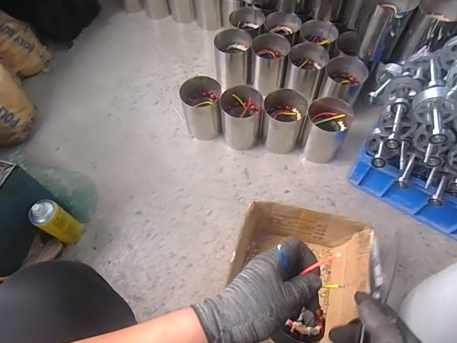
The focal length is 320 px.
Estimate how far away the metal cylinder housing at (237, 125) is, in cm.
96.5
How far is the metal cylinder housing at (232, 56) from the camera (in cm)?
108.0
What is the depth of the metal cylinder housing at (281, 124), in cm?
95.6
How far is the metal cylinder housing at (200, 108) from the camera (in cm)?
98.8
